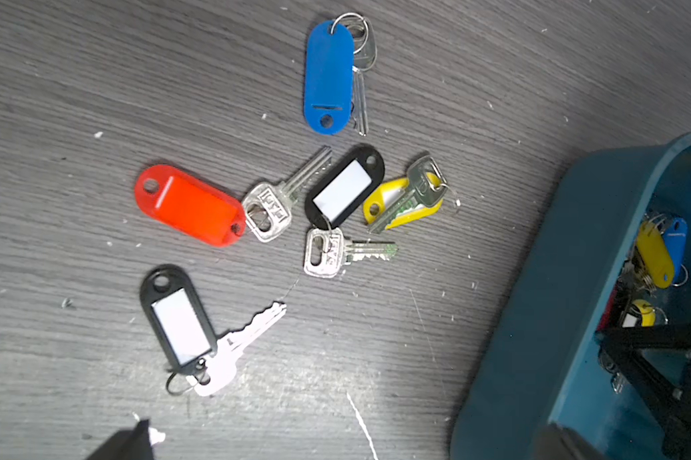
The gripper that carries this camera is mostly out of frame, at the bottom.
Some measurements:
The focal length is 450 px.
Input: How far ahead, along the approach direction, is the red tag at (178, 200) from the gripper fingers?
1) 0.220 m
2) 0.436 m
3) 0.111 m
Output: 3) 0.111 m
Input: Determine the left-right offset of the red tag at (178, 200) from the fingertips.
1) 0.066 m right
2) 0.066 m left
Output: 2) 0.066 m left
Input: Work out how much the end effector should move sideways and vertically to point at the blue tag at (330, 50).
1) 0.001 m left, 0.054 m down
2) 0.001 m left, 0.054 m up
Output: 2) 0.001 m left, 0.054 m up
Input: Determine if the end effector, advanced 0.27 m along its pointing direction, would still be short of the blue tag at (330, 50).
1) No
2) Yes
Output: 1) No
